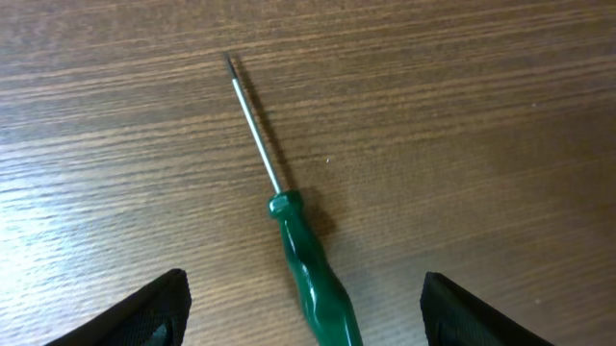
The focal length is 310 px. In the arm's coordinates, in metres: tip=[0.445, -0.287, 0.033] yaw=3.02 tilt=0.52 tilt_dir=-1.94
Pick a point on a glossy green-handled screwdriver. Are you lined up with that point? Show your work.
Glossy green-handled screwdriver: pixel (323, 297)
Going straight down, the gripper lands at: (294, 263)
Offset right in the image ≈ 0.011 m
Offset up in the image ≈ -0.013 m
Image right, in the arm's axes = (cos(yaw), sin(yaw)) = (cos(3.02), sin(3.02)) = (-0.993, 0.121)
Image up, in the arm's axes = (-sin(yaw), cos(yaw)) = (-0.121, -0.993)
Move = offset right × image right + offset up × image up = 0.011 × (-0.993, 0.121) + (-0.013) × (-0.121, -0.993) = (-0.009, 0.014) m
Target = tip + move = (0.445, -0.287) + (-0.009, 0.014) = (0.436, -0.273) m
Length of the move = √((-0.009)² + 0.014²) = 0.017 m
Lined up (within 0.02 m)? 0.017 < 0.02, so yes
